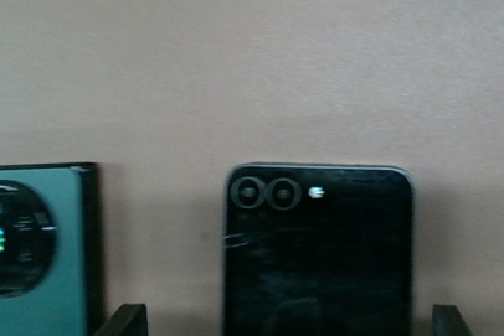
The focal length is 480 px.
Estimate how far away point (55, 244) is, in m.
0.191
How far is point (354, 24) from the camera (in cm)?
19.0
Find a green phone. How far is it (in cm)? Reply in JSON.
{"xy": [5, 265], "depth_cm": 19.3}
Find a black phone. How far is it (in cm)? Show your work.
Pixel: (318, 279)
Edges: (224, 275), (411, 279)
Size in the image = √((411 − 224)² + (279 − 275)²) = 187 px
True size ≈ 6.9 cm
Depth = focal length × true size / size in the image = 480 × 6.9 / 187 = 17.7 cm
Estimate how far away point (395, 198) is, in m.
0.175
